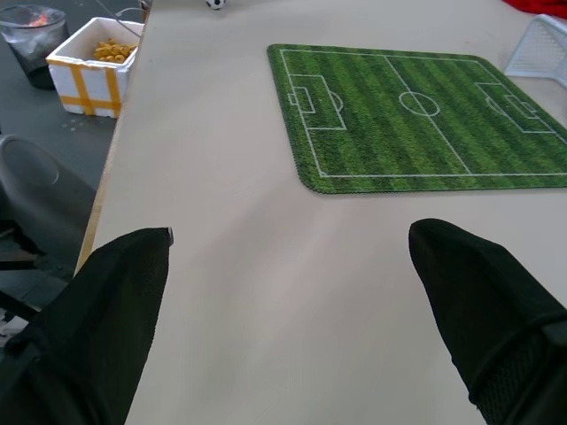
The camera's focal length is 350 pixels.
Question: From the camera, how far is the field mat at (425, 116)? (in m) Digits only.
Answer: 0.271

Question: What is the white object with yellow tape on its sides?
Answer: An open box

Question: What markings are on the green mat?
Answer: It has white lines laid out like a soccer pitch, with a halfway line, a center circle and penalty boxes.

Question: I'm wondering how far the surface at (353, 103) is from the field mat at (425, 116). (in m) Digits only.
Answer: 0.058

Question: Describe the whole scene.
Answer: A pale tabletop holds a green mat printed like a sports pitch, with a small white goal by its right end and part of a black and white ball at the far edge. Two dark gripper fingers reach in from the bottom corners. On the floor to the left are a clear bin and a white box with yellow tape.

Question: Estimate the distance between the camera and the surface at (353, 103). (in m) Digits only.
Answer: 0.273

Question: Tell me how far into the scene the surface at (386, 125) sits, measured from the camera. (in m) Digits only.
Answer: 0.256

